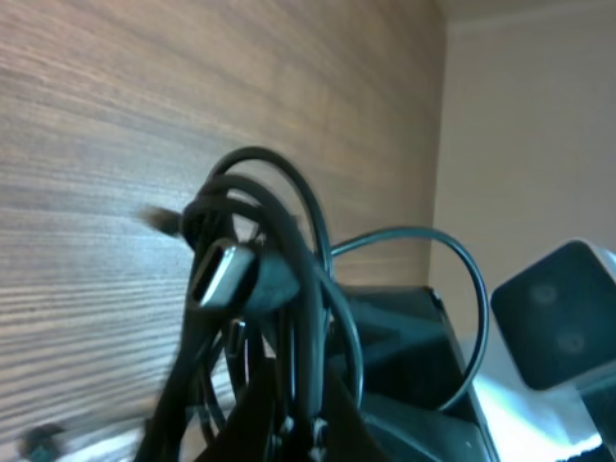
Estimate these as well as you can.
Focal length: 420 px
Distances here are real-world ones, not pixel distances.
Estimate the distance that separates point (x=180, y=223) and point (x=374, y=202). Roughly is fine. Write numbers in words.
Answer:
Fifteen inches.
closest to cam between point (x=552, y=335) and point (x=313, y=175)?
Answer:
Point (x=552, y=335).
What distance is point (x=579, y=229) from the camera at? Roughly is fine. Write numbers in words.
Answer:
Thirty-one inches.
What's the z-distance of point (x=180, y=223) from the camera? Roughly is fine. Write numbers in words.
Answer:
Fourteen inches.
